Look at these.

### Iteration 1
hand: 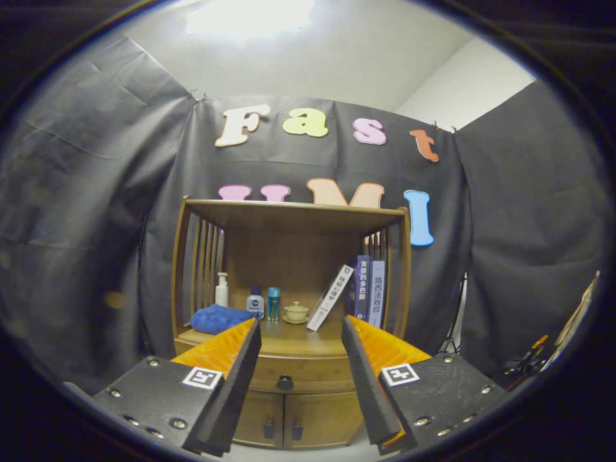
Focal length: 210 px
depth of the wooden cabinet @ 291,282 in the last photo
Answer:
Approx. 75.3 cm.
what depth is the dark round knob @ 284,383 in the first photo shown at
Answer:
Approx. 32.3 cm.

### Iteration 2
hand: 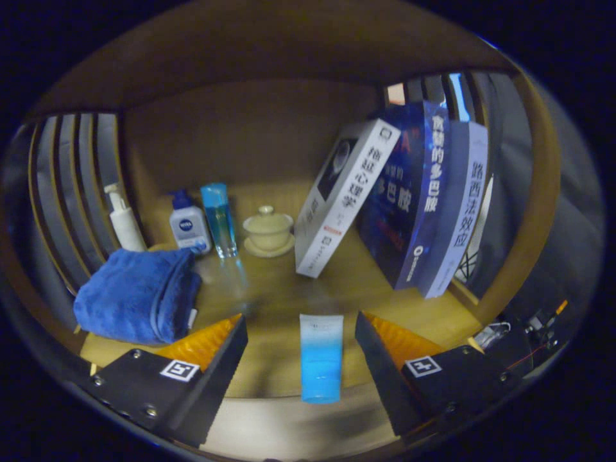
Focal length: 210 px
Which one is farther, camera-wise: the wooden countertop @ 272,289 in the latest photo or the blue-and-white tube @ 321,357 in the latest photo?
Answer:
The wooden countertop.
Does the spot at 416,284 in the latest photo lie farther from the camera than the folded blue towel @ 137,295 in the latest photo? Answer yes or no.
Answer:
Yes.
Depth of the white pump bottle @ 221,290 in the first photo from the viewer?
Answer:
Approx. 62.5 cm.
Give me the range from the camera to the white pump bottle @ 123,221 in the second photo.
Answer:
Approx. 24.6 cm.
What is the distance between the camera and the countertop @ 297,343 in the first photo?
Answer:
Approx. 45.8 cm.
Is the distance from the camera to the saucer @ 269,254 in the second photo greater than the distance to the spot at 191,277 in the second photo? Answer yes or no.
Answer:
Yes.
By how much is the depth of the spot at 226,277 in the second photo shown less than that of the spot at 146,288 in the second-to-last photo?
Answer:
32.7 cm.
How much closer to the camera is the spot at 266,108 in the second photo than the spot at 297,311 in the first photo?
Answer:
31.5 cm.
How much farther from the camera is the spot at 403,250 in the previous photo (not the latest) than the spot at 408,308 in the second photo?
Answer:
25.4 cm.
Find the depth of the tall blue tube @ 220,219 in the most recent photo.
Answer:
Approx. 30.6 cm.
